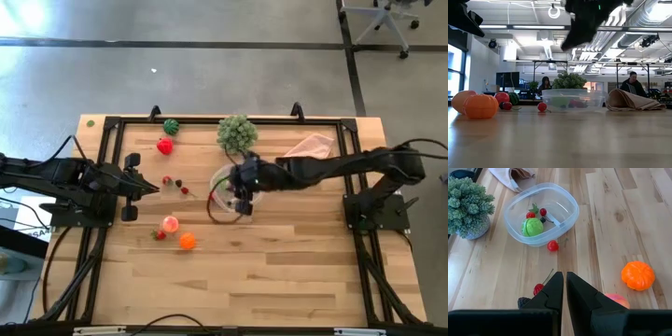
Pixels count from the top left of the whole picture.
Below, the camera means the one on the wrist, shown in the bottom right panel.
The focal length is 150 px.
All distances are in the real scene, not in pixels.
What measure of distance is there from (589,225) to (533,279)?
188 millimetres

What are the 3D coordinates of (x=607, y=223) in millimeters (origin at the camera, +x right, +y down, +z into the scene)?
(115, -68, 373)

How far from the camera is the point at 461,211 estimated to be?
31.6 cm

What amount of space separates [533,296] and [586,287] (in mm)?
243

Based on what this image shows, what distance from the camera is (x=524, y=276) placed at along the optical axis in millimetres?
328

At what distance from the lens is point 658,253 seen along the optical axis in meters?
0.315

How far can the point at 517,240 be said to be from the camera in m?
0.383

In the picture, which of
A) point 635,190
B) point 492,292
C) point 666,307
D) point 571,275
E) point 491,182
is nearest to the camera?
point 571,275

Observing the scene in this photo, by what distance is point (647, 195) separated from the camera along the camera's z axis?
405 mm

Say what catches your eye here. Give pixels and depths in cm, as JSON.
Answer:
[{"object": "tub", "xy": [561, 209], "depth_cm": 42.1}, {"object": "red ball", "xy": [552, 245], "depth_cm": 34.1}]

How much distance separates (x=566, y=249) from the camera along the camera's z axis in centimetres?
35.0

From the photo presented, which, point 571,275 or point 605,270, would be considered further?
point 605,270

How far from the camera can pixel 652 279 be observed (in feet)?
0.860

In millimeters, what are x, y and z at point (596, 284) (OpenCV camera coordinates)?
(71, 64, 298)

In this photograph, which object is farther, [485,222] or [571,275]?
[485,222]

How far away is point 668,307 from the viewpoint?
26.1cm

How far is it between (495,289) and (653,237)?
362mm

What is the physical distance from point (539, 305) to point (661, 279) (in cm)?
30.2
